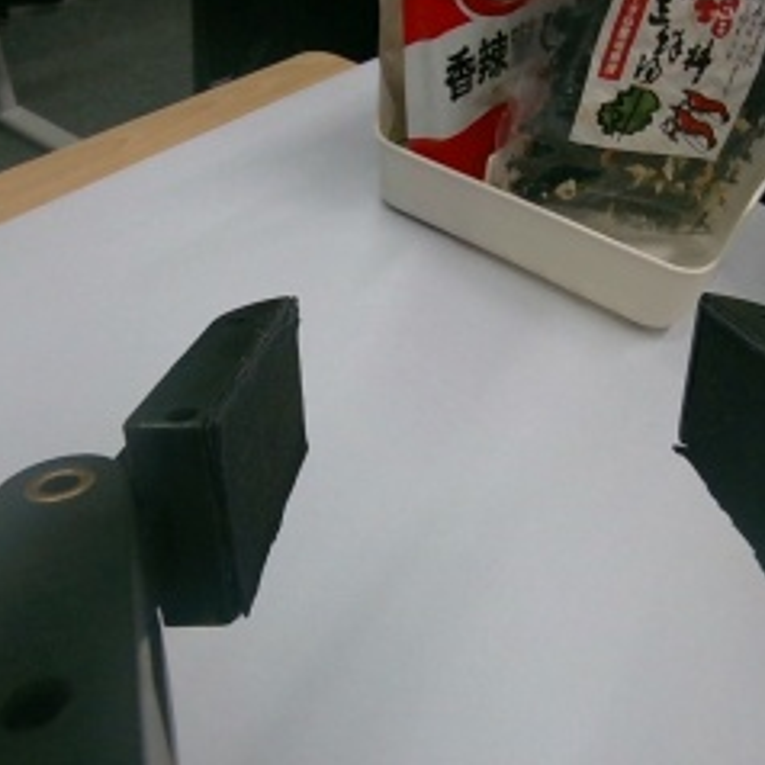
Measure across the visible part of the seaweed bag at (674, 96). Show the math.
Real size ≈ 12.4 cm
Edge pixels: (560, 45), (759, 135)
Size in pixels = sqrt((759 - 560)^2 + (135 - 45)^2) = 218 px
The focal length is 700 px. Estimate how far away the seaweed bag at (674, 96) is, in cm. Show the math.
Distance = focal length * real size / size in pixels = 700 * 12.4 / 218 = 39.8 cm
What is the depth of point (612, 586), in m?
0.293
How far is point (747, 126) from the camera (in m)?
0.390
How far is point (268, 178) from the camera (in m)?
0.469
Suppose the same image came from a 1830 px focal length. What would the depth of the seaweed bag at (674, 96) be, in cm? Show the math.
Distance = focal length * real size / size in pixels = 1830 * 12.4 / 218 = 104.1 cm
